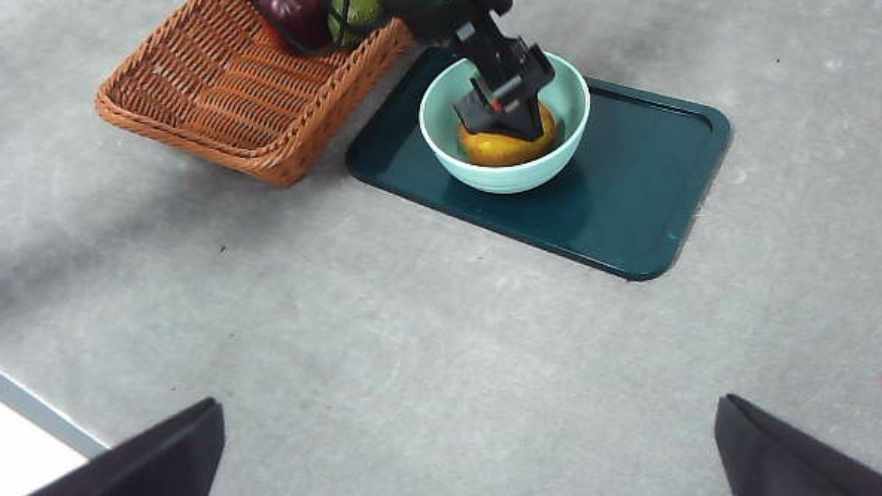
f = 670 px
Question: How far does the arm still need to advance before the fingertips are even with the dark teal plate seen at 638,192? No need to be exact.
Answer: 14 inches

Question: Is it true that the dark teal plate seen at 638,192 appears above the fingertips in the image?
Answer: Yes

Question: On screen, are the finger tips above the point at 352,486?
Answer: Yes

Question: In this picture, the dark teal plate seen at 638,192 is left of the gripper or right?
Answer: Right

